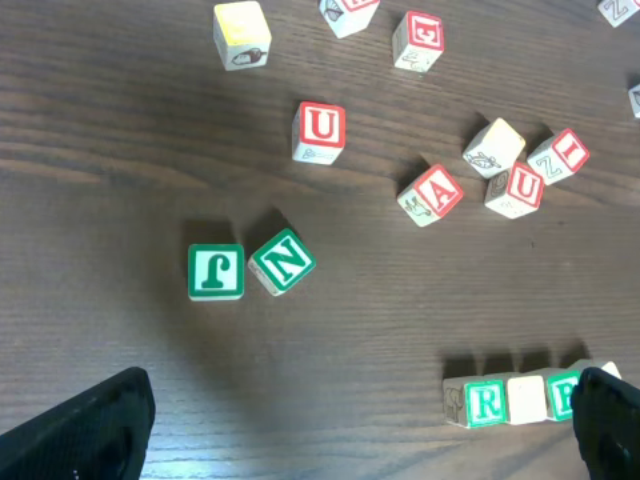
Verify: TCP axis passes within 1 cm of the red-lettered cube near (319,128). Answer yes or no.
no
Determine if the end effector, advanced 30 cm along its pointing direction, would still be short of the red-lettered cube near (319,128). Answer yes or no.
no
fingertips to the numbered cube near (215,268), forward component along the approach axis only? (in cm) Answer in a sentence.
Ignoring sideways offset, the numbered cube near (215,268) is ahead of the fingertips along the approach axis by 14.4 cm.
Which way to the block near (494,151) from the tool tip, left or right? Answer in a sentence.
To reach the block near (494,151), the hand has to go right.
What's the camera depth reading for the block near (494,151)? (in cm) Answer in a sentence.
Along the camera's viewing axis, the block near (494,151) is 33.1 cm out.
